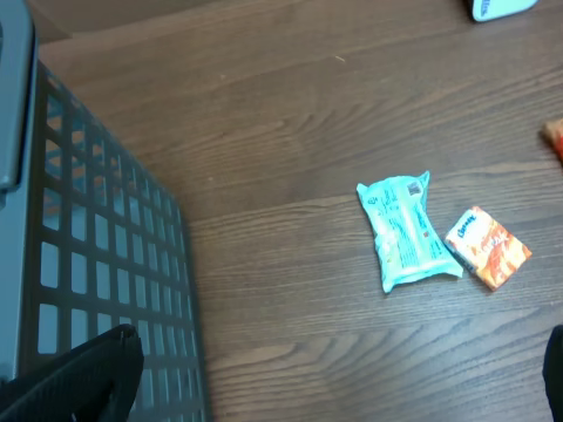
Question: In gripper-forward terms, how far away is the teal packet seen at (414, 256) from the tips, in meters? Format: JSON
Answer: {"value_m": 0.262}

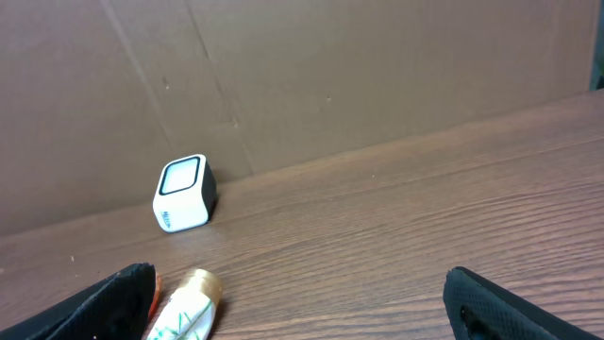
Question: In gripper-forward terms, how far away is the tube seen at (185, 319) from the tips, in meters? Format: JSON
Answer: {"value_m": 0.129}

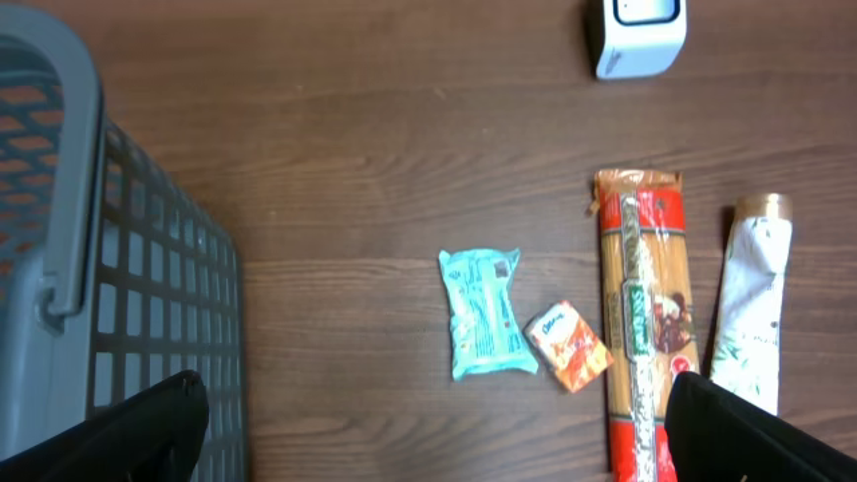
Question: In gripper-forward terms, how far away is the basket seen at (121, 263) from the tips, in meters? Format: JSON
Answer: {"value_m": 0.142}

